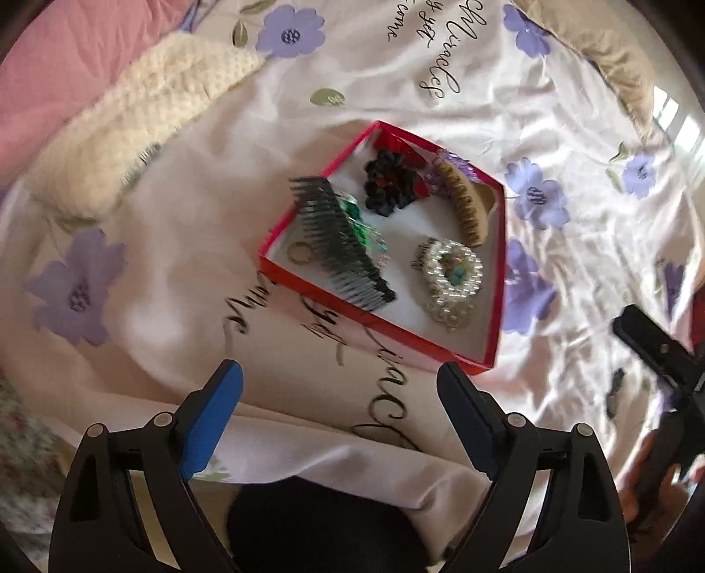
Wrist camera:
[INFO] the black comb at (338,242) camera depth: 22 cm
[INFO] deeper of the point at (379,159) and the point at (302,296): the point at (379,159)
[INFO] camera depth of the black scrunchie at (387,183): 28 cm
[INFO] depth at the cream knitted pillow at (145,120): 23 cm
[INFO] distance camera to the shallow red box at (496,281): 25 cm
[INFO] est. distance the shallow red box at (496,281) to the point at (493,435): 23 cm
[INFO] lens-to-point at (313,63) distance: 38 cm
